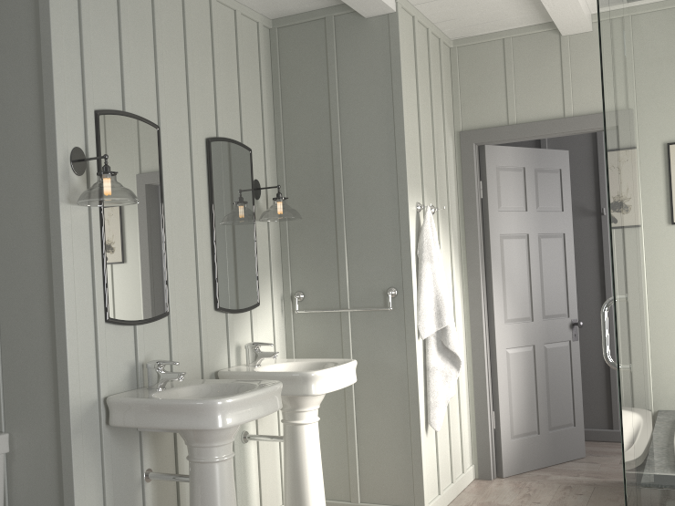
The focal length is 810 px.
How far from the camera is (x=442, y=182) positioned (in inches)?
192

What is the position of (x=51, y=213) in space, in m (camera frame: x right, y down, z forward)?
(-1.06, -0.15, 2.92)

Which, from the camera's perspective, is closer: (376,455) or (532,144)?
(376,455)

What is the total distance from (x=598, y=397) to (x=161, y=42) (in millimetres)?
4222

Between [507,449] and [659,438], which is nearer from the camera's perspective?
[659,438]

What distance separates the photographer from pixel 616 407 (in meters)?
6.03

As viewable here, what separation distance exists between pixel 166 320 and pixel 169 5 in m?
1.44

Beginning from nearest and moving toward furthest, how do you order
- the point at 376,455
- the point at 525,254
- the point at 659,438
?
the point at 659,438 < the point at 376,455 < the point at 525,254

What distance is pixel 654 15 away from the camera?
205cm

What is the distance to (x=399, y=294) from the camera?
4.26m

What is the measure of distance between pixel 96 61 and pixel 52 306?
3.26 feet

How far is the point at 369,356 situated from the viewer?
4.32m

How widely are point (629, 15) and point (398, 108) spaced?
224cm

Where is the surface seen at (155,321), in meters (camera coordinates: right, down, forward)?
(-0.78, 0.29, 3.39)

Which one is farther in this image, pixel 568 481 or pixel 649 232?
pixel 568 481

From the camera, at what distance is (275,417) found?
4350 millimetres

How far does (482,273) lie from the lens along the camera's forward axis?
5138 millimetres

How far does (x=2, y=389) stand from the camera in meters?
3.03

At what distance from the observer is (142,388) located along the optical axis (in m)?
3.26

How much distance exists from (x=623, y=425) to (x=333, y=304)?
2.46 m

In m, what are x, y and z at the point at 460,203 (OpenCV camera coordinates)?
(0.77, -0.31, 5.18)

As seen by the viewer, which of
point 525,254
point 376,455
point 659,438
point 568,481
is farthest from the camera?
point 525,254

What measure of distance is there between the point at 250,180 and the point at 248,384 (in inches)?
50.9
